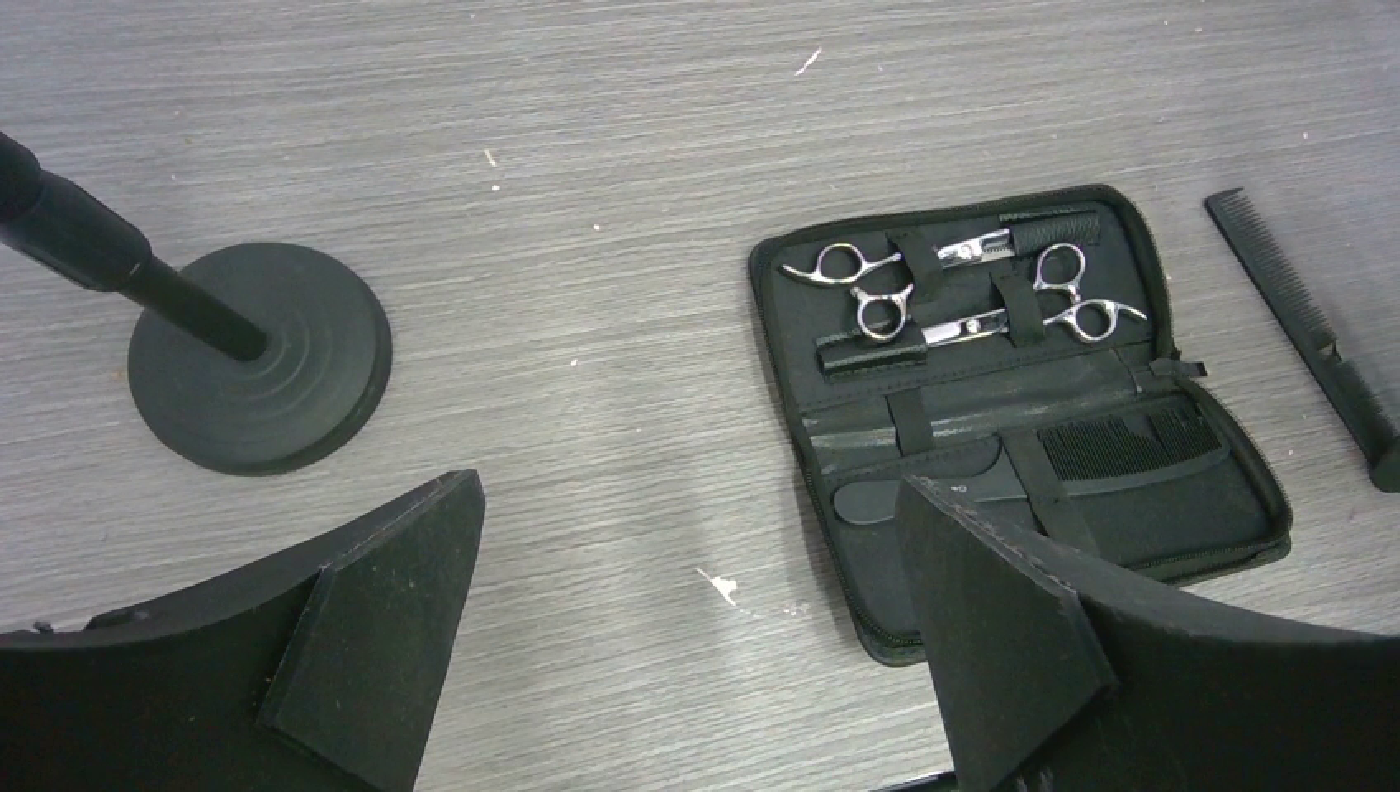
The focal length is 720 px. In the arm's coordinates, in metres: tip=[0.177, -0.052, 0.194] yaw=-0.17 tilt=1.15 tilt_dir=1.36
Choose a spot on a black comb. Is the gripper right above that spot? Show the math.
Black comb: pixel (1275, 279)
Spot straight below the gripper: (649, 546)
Error right in the image ≈ 0.352 m
Error up in the image ≈ 0.150 m
Image right, in the arm's axes = (cos(yaw), sin(yaw)) = (cos(-0.17), sin(-0.17)) = (0.986, -0.169)
Image up, in the arm's axes = (-sin(yaw), cos(yaw)) = (0.169, 0.986)
Move = error right × image right + error up × image up = 0.352 × (0.986, -0.169) + 0.150 × (0.169, 0.986) = (0.372, 0.088) m
New position = tip + move = (0.177, -0.052) + (0.372, 0.088) = (0.549, 0.036) m
Length of the move = √(0.372² + 0.088²) = 0.382 m
Lined up (within 0.02 m)? 0.382 ≥ 0.02, so no
